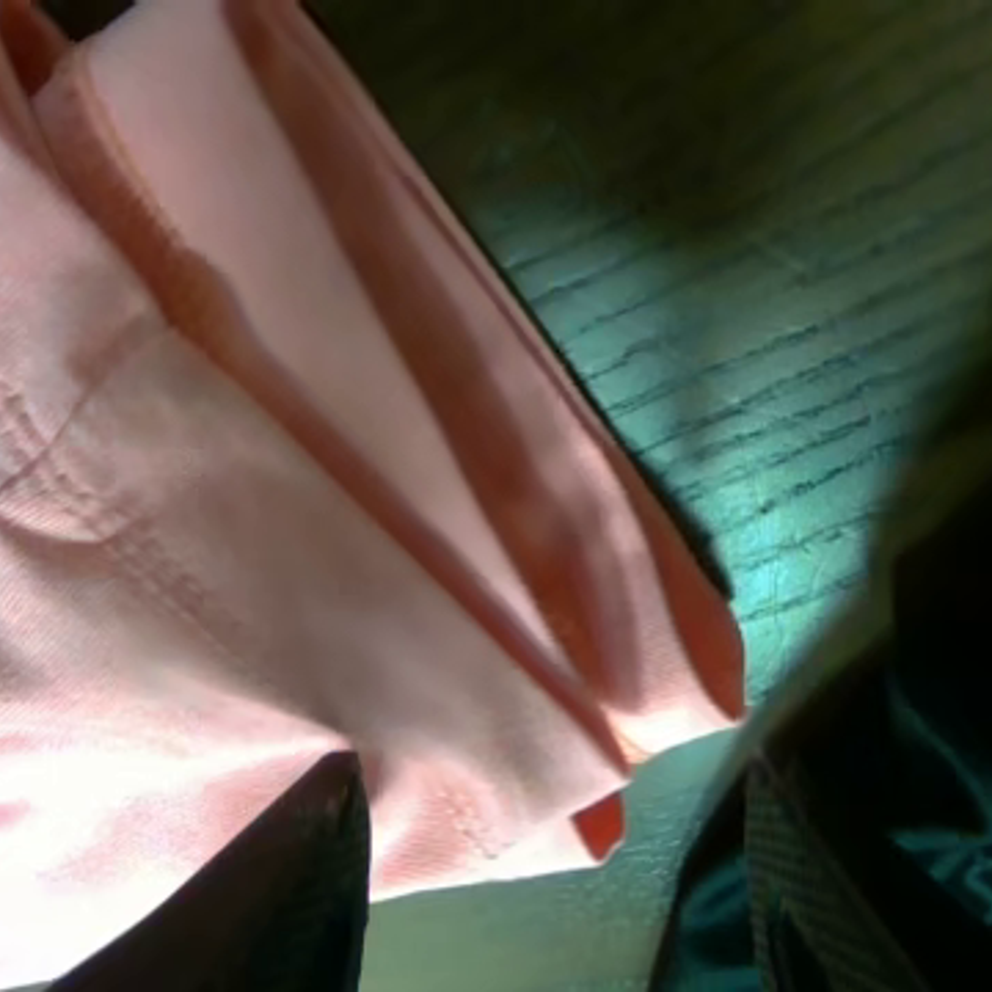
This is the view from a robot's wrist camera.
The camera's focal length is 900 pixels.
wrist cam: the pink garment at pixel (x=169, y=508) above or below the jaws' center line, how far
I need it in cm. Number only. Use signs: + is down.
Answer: -2.7
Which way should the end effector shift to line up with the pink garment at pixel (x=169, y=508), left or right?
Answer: left
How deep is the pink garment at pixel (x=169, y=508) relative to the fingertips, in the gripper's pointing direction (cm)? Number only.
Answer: 2.0
